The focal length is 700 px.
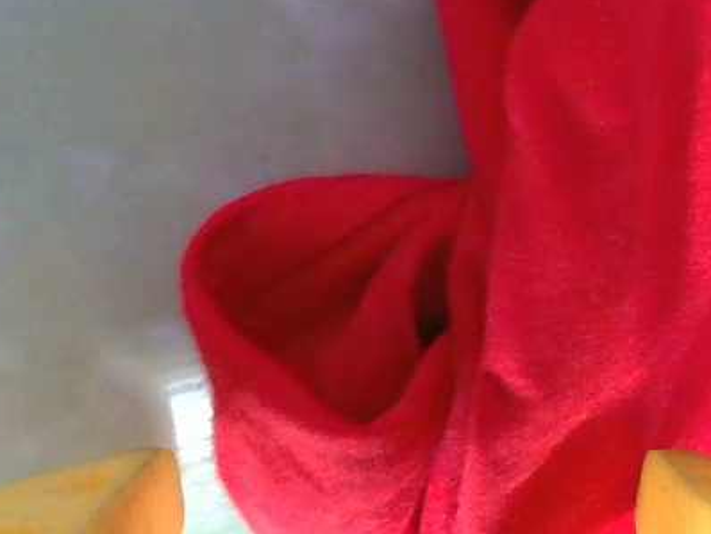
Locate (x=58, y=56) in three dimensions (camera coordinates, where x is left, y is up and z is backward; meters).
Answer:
(0.032, 0.023, -0.077)

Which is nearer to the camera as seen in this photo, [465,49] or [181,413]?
[465,49]

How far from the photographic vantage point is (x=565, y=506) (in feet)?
0.29

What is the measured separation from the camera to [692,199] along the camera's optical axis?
8.1cm

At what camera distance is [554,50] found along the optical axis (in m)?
0.07

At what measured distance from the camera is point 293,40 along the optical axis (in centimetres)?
8.3

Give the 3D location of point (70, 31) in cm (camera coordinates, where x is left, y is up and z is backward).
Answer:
(3.1, 2.6, -7.7)

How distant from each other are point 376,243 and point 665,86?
0.04 m

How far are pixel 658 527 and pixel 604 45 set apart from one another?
59mm

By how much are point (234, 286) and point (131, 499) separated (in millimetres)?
26

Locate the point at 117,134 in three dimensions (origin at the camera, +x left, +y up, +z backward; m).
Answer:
(0.027, 0.015, -0.082)

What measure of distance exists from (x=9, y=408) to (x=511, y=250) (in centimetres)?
6.5

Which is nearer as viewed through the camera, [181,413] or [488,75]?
[488,75]

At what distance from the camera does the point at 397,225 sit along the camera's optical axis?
3.27 inches

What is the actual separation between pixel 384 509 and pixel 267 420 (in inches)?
0.71

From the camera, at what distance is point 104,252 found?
0.09m

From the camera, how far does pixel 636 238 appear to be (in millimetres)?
80

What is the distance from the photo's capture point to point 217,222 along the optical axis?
0.279 ft

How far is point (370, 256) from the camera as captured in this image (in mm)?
83
